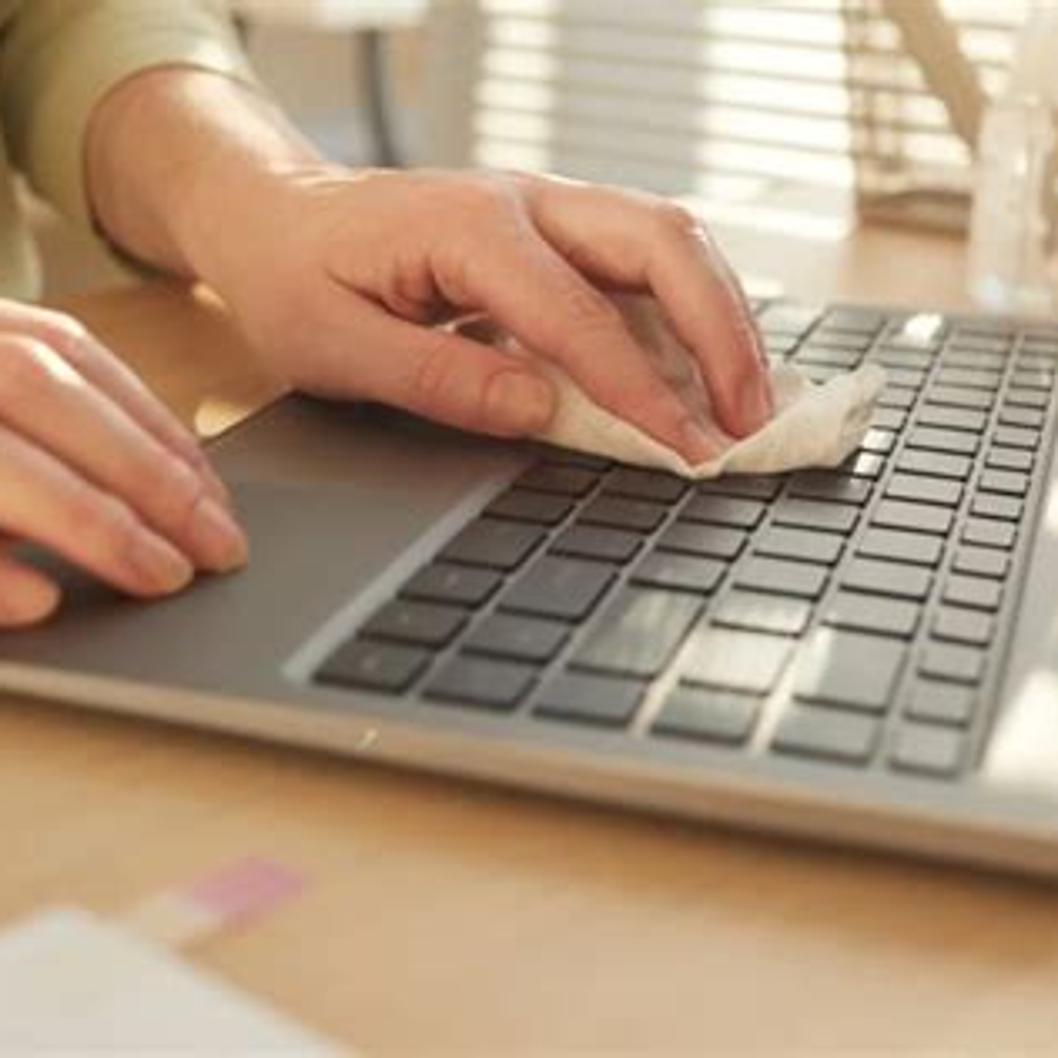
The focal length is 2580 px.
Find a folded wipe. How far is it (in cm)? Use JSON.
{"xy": [754, 453], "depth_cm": 55.6}
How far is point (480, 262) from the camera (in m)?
0.579
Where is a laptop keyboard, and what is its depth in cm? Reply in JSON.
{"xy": [758, 570], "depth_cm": 49.8}
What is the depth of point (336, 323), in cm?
60.2
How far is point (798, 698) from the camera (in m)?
0.441
